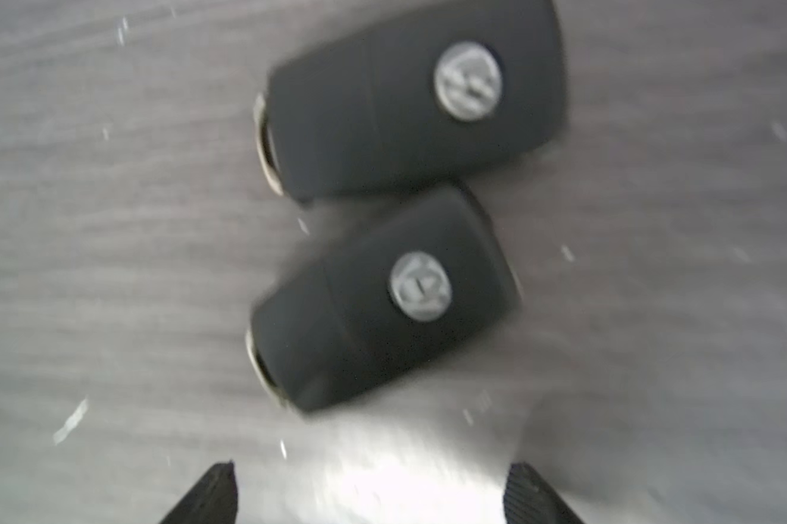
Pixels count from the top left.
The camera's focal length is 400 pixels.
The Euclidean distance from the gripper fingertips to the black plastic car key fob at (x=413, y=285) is 5cm.
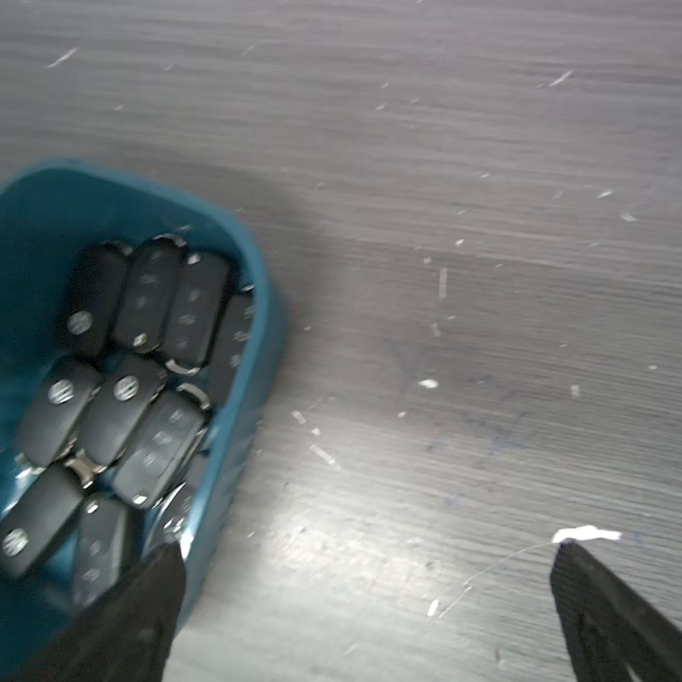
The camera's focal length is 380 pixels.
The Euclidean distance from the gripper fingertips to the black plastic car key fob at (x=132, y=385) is 19cm.
